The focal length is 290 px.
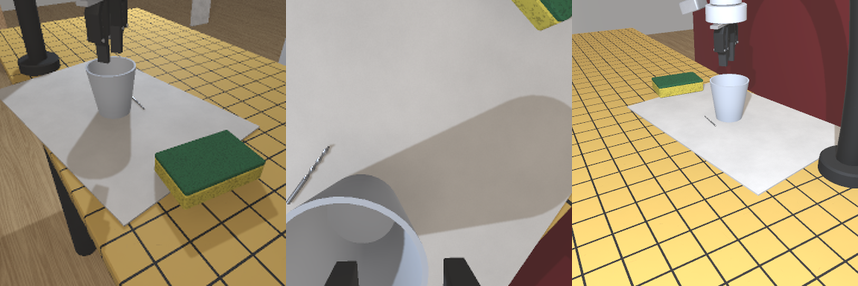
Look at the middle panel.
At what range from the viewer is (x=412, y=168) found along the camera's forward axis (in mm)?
205

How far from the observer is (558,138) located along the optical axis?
21.4 cm

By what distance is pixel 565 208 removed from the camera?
226mm

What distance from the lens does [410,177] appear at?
8.09 inches

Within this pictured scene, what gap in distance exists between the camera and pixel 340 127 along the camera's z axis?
0.194 metres

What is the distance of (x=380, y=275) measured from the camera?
17.0 cm

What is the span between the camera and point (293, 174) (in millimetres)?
195

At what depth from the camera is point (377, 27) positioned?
188 millimetres

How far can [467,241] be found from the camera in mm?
219

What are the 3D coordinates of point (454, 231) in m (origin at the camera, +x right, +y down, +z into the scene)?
(0.019, 0.067, 0.216)
